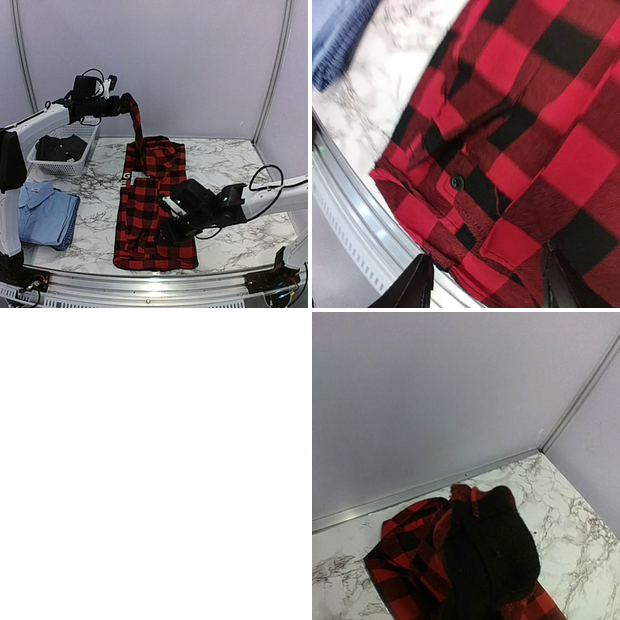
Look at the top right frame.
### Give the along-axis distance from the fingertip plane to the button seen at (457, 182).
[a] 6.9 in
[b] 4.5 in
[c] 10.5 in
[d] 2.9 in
d

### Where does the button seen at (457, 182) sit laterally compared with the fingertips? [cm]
Left 1.7 cm.

